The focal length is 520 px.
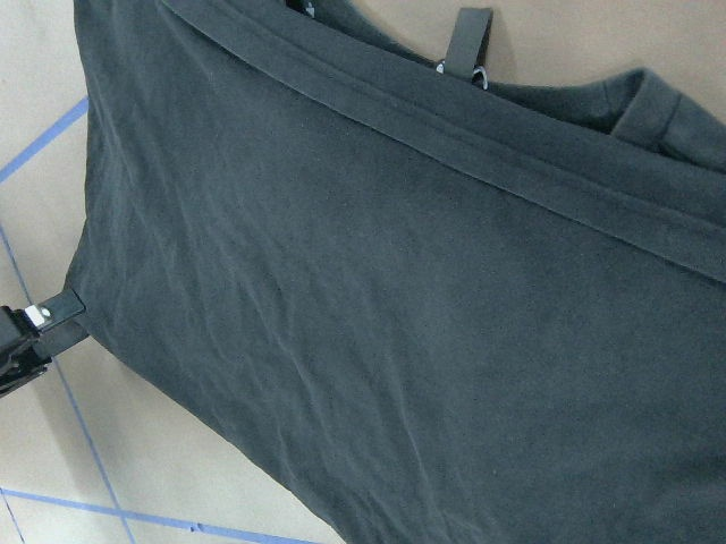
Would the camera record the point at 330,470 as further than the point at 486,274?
Yes

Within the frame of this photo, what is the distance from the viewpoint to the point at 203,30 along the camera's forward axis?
0.32 metres

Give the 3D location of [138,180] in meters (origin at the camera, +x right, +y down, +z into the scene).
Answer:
(-0.170, -0.068, 0.396)

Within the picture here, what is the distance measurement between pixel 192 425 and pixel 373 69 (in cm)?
34.7

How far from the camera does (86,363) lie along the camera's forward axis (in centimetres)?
53.8

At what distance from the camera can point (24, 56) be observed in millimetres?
438

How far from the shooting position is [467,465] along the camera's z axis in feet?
0.98

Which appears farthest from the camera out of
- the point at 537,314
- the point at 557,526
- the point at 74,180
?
the point at 74,180

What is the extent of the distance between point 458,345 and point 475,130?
0.369ft

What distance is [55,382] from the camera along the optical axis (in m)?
0.59

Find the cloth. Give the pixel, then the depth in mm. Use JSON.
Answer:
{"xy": [396, 319], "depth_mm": 302}

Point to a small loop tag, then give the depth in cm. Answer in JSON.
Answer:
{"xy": [469, 40], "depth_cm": 23.8}

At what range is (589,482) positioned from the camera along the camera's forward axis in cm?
26.2

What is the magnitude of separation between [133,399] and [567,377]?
0.41 m

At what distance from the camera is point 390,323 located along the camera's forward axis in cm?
30.5

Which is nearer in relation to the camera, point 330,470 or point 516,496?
point 516,496

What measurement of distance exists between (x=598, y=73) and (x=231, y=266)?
0.837ft

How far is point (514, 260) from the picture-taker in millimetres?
255

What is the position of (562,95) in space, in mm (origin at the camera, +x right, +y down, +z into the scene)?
(85, -75, 226)
